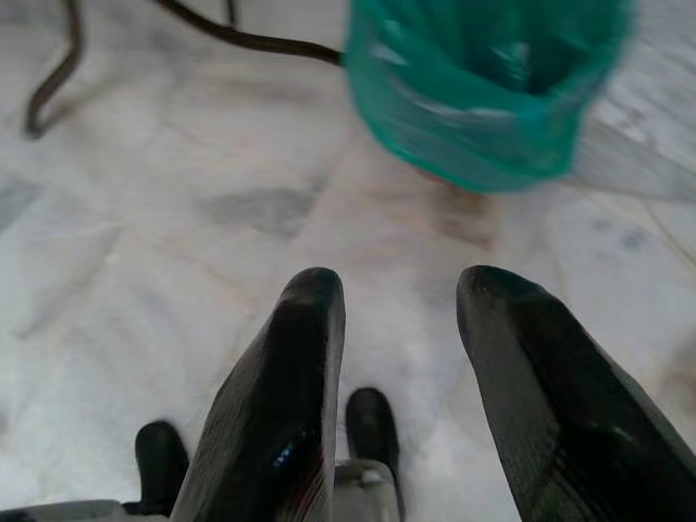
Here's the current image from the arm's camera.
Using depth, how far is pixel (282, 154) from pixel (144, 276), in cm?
It comes to 30.5 centimeters.

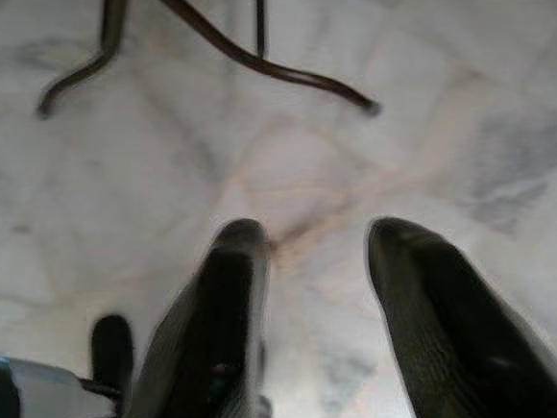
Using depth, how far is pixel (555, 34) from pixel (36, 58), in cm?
It comes to 111.4 centimeters.

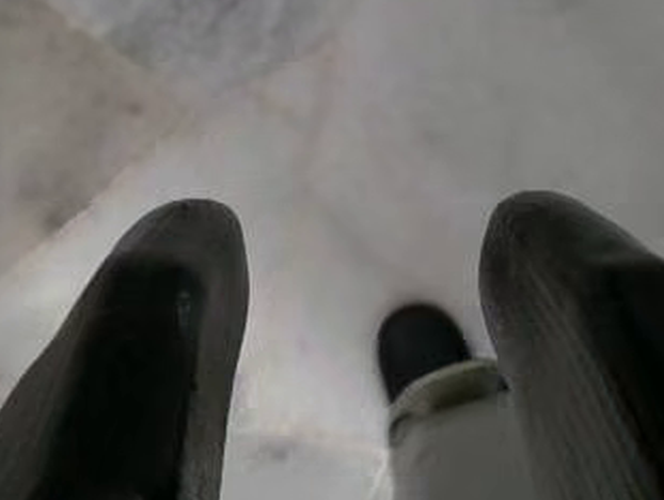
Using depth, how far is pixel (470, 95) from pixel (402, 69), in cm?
It comes to 5.5 centimeters.

